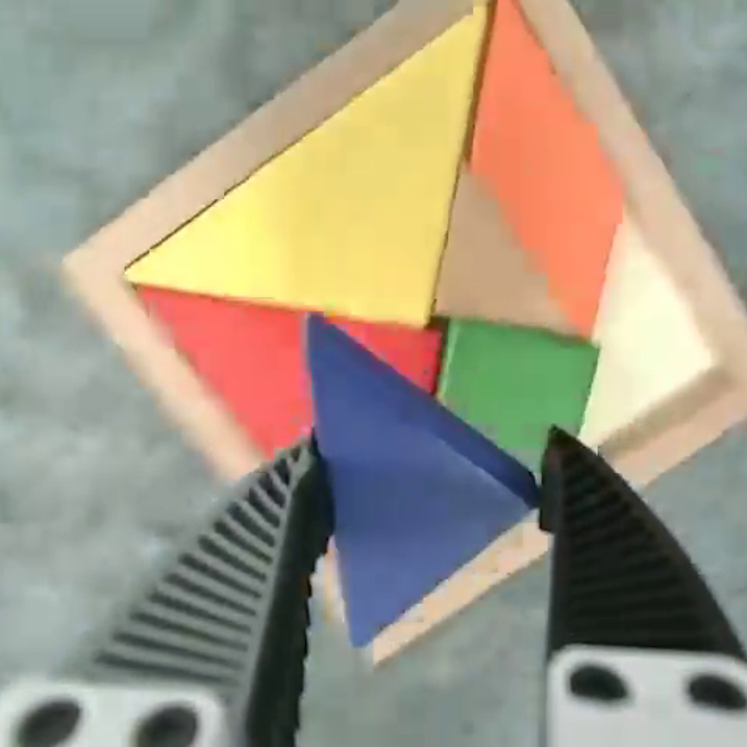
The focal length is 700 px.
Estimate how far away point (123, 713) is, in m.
0.069
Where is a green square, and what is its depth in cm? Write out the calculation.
Pixel: (517, 380)
Edge pixels: (440, 378), (584, 411)
Span in pixels = √((584 - 440)² + (411 - 378)²) = 148 px
Actual span ≈ 3.4 cm
Distance from the camera = focal length × actual span / span in pixels = 700 × 3.4 / 148 = 16.1 cm
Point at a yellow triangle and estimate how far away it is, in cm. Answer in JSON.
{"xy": [330, 217], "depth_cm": 15.3}
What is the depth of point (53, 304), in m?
0.165
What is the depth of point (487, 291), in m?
0.157
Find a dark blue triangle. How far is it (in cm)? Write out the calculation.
Pixel: (400, 498)
Edge pixels: (330, 483), (503, 452)
Span in pixels = √((503 - 330)² + (483 - 452)²) = 176 px
Actual span ≈ 2.9 cm
Distance from the camera = focal length × actual span / span in pixels = 700 × 2.9 / 176 = 11.5 cm
